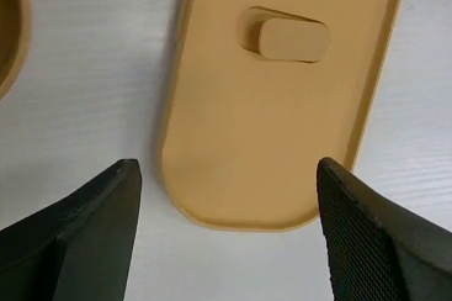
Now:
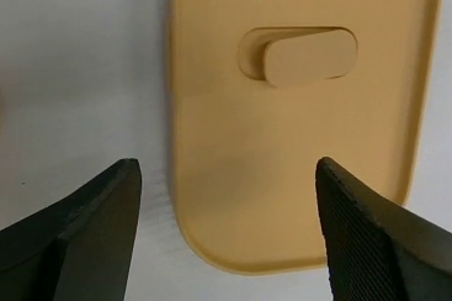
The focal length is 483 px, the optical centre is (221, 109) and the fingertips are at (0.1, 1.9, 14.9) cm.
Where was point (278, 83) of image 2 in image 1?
[268, 55]
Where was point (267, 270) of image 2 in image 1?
[234, 227]
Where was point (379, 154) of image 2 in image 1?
[333, 138]
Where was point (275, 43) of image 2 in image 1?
[270, 20]
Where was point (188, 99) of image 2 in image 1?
[191, 55]
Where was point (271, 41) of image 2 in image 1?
[266, 19]
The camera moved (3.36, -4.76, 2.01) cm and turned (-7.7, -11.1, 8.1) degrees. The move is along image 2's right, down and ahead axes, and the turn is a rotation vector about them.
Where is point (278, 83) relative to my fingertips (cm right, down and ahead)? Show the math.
Match in image 1: (268, 55)
Lens distortion: small
Without the rotation = (268, 55) rotated by (7.7, 11.1, -8.1) degrees = (354, -29)
Disparity in y = -29 - 83 = -112 px
Pixels from centre = -29 - 109 = -138 px
Depth = (focal length × move down - pixels from centre × move ahead) / disparity = (483 × (-4.76) - (-138) × 2.01) / (-112) = (-2299.08 - (-277.38)) / (-112) = -2021.7 / (-112) = 18.1 cm
Right of the camera = (x - centre x) × depth / focal length = (278 - 221) × 18.1 / 483 = 2.1 cm
Down from the camera = (y - centre y) × depth / focal length = (83 - 109) × 18.1 / 483 = -1.0 cm
Offset = (right, down, depth) - fingertips = (2.1, -1.0, 18.1) - (0.1, 1.9, 14.9) = (2.0, -2.9, 3.2) cm
Between the fingers? no
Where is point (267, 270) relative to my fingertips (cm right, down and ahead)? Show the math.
Match in image 1: (234, 227)
Lens distortion: small
Without the rotation = (234, 227) rotated by (7.7, 11.1, -8.1) degrees = (340, 153)
Disparity in y = 153 - 270 = -117 px
Pixels from centre = 153 - 109 = 44 px
Depth = (focal length × move down - pixels from centre × move ahead) / disparity = (483 × (-4.76) - 44 × 2.01) / (-117) = (-2299.08 - 88.44) / (-117) = -2387.52 / (-117) = 20.4 cm
Right of the camera = (x - centre x) × depth / focal length = (267 - 221) × 20.4 / 483 = 1.9 cm
Down from the camera = (y - centre y) × depth / focal length = (270 - 109) × 20.4 / 483 = 6.8 cm
Offset = (right, down, depth) - fingertips = (1.9, 6.8, 20.4) - (0.1, 1.9, 14.9) = (1.8, 4.9, 5.5) cm
Between the fingers? no
